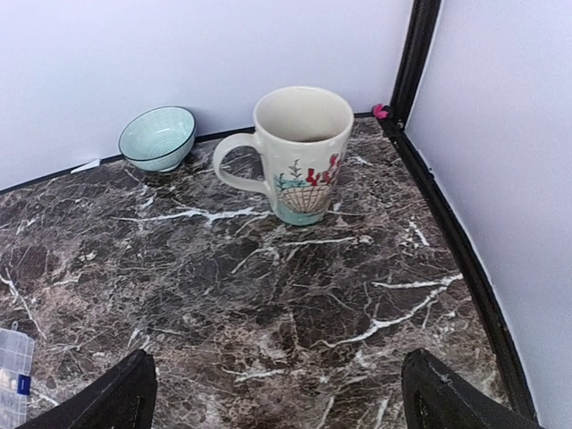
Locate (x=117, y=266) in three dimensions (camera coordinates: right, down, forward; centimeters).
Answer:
(-19.6, 6.3, 33.8)

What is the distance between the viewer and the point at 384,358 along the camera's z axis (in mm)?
273

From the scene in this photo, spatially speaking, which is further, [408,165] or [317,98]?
[408,165]

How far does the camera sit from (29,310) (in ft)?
0.982

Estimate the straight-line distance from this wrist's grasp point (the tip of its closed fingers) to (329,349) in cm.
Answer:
21.2

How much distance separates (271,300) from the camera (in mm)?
314

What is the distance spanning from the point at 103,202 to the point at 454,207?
1.707 feet

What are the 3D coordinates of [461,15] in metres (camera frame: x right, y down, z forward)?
(0.252, -0.273, 0.305)

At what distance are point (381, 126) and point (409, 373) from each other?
1.484ft

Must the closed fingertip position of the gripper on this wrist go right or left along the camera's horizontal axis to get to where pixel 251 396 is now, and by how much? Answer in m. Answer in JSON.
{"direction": "left", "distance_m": 0.025}

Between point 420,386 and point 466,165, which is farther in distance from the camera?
point 466,165

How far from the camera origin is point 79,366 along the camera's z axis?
0.874 ft

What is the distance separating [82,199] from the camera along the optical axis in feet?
1.312

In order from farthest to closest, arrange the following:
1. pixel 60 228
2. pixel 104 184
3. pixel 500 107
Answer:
pixel 104 184, pixel 60 228, pixel 500 107

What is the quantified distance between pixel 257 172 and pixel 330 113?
151mm

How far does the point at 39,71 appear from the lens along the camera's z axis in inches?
12.33

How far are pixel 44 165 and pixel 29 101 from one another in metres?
0.138

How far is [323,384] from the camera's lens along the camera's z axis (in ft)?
0.859

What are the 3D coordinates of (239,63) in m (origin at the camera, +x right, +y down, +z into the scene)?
(-0.055, -0.216, 0.398)

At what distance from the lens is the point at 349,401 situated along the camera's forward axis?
251 mm

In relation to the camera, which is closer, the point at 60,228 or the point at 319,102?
the point at 319,102

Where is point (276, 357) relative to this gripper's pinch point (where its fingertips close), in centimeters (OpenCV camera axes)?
(-0.1, 8.8, 18.6)

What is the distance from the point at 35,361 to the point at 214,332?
0.791 ft

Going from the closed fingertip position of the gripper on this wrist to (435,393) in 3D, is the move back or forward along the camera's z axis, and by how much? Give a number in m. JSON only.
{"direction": "back", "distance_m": 0.024}

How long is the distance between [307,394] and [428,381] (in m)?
0.219

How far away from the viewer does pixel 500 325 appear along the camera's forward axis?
0.282m

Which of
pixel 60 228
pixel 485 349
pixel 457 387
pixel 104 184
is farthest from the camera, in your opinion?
pixel 104 184
